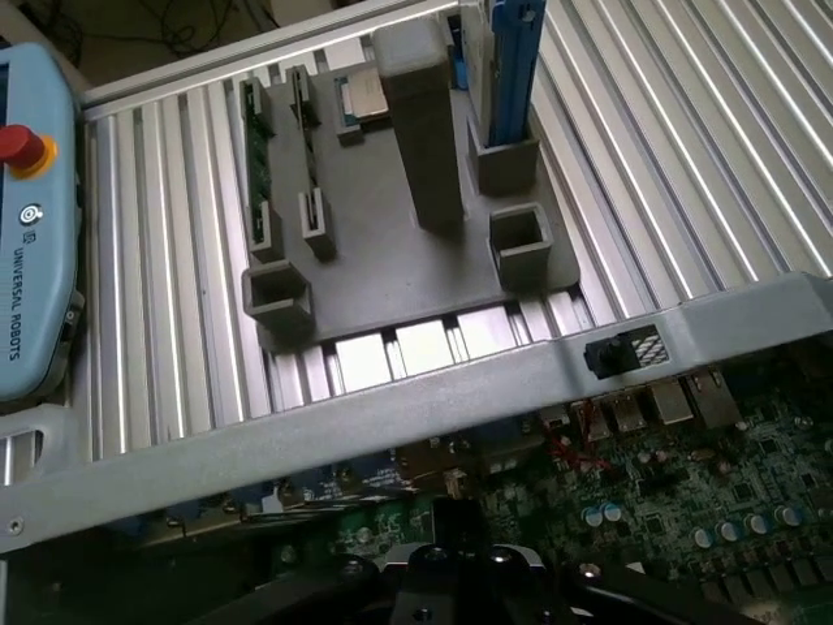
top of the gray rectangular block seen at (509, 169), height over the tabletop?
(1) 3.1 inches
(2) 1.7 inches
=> 2
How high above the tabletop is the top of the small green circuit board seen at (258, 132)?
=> 1.2 inches.
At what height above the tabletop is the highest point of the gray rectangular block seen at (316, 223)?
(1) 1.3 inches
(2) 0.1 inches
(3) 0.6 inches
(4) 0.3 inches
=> 1
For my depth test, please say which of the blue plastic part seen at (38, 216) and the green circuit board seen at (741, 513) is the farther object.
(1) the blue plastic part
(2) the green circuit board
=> 1
